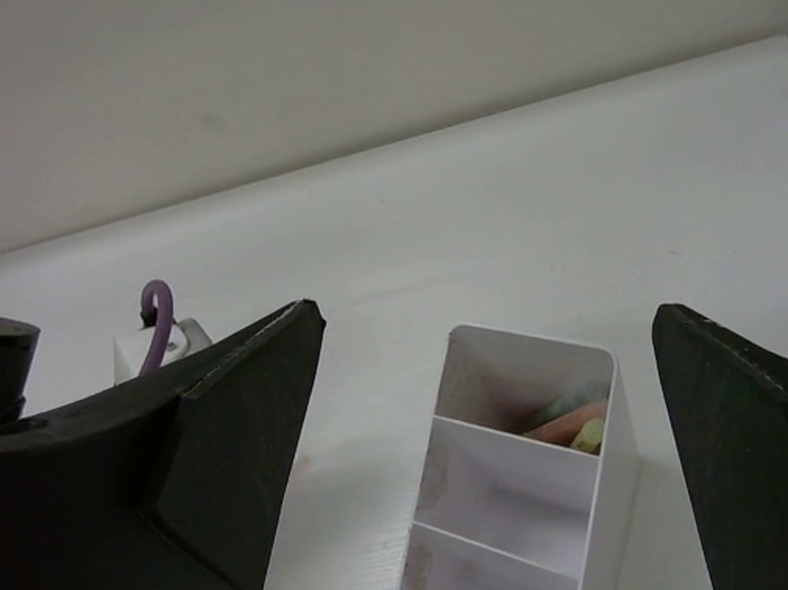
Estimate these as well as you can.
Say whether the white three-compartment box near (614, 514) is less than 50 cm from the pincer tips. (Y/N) Y
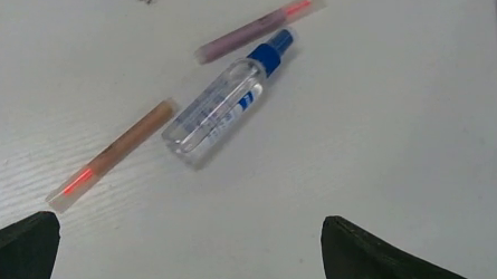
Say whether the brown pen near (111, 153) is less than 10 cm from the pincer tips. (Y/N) N
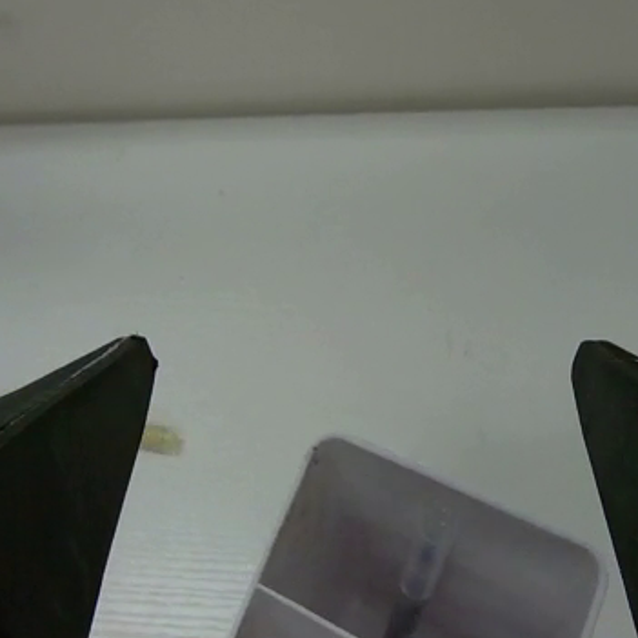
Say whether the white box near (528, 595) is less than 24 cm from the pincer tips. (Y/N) Y
